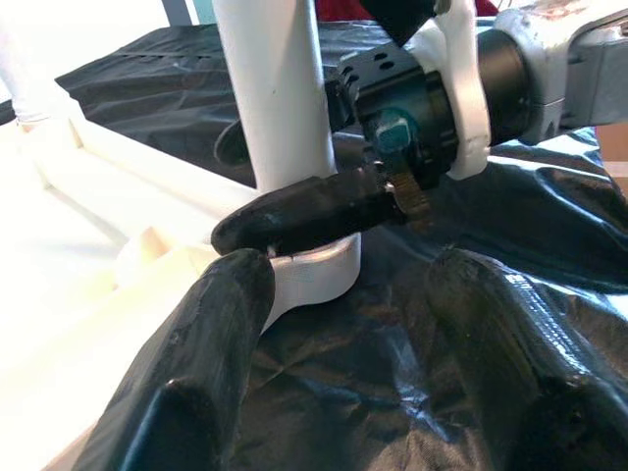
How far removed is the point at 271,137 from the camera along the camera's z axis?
0.154 metres

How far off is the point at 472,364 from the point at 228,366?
46 millimetres

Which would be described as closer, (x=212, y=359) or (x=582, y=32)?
(x=212, y=359)

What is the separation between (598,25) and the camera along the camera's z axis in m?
0.141

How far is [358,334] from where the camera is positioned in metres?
0.175

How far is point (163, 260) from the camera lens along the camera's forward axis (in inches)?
5.82

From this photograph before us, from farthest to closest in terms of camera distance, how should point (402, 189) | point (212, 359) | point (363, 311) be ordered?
point (363, 311) > point (402, 189) > point (212, 359)

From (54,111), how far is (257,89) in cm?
26.1

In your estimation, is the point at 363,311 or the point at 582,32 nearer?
the point at 582,32

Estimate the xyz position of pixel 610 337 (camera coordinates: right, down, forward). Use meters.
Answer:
(0.116, 0.040, 0.159)

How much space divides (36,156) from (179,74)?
0.683 ft

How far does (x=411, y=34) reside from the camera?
130 mm

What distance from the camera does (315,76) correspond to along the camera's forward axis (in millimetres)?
149

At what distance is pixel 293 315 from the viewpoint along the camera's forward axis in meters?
0.187

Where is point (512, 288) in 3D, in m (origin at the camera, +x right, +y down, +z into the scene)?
(0.034, 0.009, 0.071)

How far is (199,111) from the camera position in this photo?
0.357m

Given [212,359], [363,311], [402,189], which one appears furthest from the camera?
[363,311]

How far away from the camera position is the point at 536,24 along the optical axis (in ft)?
0.473

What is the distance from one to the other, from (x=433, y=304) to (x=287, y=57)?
0.097 m

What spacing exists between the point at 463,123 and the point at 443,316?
0.260 feet

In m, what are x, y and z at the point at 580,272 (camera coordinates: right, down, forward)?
(0.122, 0.017, 0.186)

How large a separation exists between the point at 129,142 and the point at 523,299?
0.865 ft

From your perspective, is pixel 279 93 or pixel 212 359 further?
pixel 279 93
